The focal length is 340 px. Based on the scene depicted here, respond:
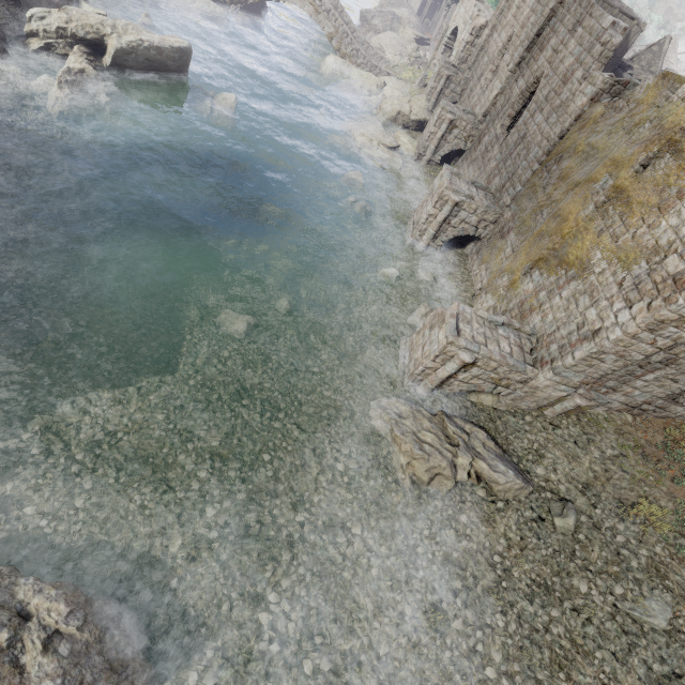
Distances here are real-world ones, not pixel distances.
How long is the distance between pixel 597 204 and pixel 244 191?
15837 mm

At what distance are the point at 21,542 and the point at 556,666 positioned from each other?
41.2 ft

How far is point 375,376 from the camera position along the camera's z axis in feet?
42.1

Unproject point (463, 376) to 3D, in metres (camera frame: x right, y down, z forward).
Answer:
(4.16, 1.16, 11.73)

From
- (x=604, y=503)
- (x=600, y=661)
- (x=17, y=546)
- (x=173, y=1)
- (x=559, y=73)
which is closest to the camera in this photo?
(x=17, y=546)

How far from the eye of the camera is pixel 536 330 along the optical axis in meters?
12.2

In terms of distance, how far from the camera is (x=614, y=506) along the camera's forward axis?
1054 cm

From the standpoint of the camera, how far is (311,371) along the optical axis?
12.4 metres

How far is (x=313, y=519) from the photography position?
929cm

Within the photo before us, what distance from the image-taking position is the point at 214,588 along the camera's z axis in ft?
25.9

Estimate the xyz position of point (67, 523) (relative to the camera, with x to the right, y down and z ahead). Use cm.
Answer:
(-622, 411, 777)

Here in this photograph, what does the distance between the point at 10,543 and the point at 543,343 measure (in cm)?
1492

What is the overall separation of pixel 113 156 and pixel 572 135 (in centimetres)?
1992

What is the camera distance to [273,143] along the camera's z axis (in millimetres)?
22234

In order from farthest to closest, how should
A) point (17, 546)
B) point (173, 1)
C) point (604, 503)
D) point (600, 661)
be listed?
point (173, 1) → point (604, 503) → point (600, 661) → point (17, 546)

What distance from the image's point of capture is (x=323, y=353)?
1301 cm

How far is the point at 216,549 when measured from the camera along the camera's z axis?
8.34 metres

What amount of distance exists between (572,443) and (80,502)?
14.6 meters

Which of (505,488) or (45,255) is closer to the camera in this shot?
(505,488)

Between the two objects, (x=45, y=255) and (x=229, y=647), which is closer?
(x=229, y=647)

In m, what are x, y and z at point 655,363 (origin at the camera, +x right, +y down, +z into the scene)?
(9.20, 0.61, 10.06)

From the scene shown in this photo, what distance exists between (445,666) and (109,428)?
402 inches
